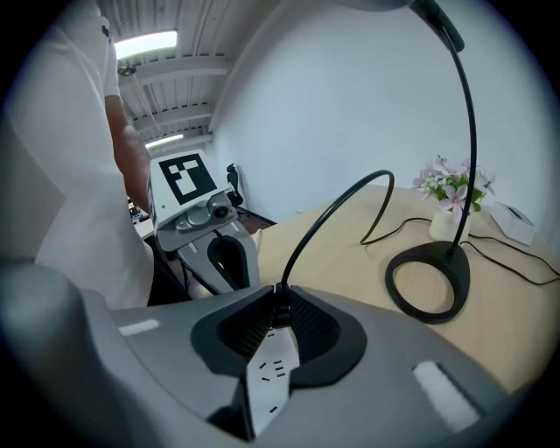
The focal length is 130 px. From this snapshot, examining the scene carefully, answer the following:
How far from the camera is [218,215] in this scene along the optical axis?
5.70 inches

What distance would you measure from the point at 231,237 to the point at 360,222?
1.158 ft

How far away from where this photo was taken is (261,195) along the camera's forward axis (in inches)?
85.73

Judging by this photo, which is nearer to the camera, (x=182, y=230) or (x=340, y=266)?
(x=182, y=230)

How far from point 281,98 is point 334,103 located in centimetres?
64.3

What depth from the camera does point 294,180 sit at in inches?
54.30

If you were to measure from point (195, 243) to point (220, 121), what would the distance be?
377.5cm

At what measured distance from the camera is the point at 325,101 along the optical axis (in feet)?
2.437

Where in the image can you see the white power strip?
[272, 372]

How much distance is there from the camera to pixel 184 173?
4.65 inches

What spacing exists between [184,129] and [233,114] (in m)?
3.350

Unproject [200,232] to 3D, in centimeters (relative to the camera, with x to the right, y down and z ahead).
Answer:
(-9.1, 1.3, 13.6)

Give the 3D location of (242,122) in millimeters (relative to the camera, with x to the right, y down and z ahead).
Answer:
(-624, -1594, 1806)

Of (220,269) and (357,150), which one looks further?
(357,150)

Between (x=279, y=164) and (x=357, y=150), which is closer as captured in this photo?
(x=357, y=150)

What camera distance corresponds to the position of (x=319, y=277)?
21.1 cm

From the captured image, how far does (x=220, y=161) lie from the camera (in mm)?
3650

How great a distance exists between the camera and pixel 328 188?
1.063m
